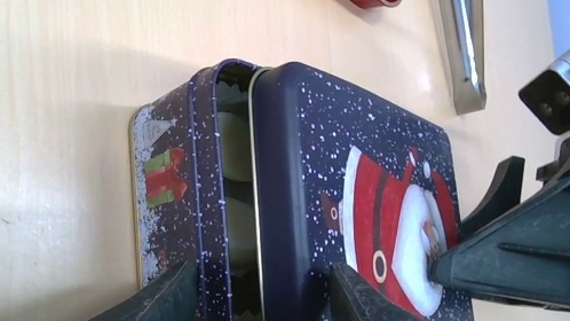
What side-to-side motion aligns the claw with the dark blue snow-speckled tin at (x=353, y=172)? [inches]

That's 1.3 inches to the right.

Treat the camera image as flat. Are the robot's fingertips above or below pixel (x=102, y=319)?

In the camera image, the robot's fingertips are above pixel (x=102, y=319).

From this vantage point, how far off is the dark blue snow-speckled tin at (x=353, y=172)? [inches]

6.8 inches or so.

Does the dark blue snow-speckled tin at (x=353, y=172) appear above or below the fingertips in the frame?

In the frame, the dark blue snow-speckled tin at (x=353, y=172) is above the fingertips.

